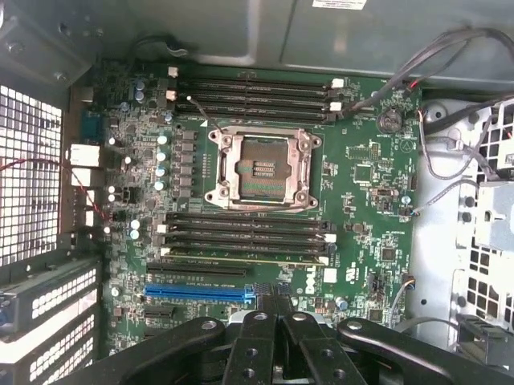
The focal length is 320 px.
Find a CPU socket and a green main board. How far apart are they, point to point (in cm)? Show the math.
CPU socket: pixel (263, 174), depth ≈ 29.0 cm
Green main board: pixel (357, 160), depth ≈ 29.4 cm
Offset across the image ≈ 8.9 cm
Depth offset = 29.4 - 29.0 = 0.4 cm
Total distance = sqrt(offset across the image^2 + depth offset^2) = sqrt(8.9^2 + 0.4^2) = 8.9 cm
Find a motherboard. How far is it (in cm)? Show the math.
Position in the image: (245, 186)
Edge pixels: (103, 208), (411, 217)
Span in the image = sqrt((411 - 103)^2 + (217 - 208)^2) = 308 px
Actual span ≈ 28.6 cm
Distance from the camera = focal length * actual span / span in the image = 320 * 28.6 / 308 = 29.7 cm
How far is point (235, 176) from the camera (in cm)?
28.5
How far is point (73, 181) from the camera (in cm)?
26.1
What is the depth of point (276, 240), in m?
0.29
